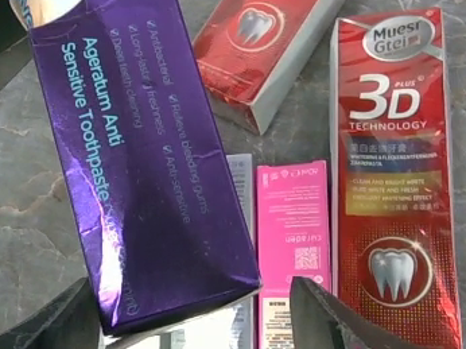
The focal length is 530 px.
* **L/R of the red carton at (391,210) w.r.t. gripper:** Right
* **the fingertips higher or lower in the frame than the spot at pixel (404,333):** Higher
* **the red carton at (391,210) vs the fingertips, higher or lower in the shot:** Higher
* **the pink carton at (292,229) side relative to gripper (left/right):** Right
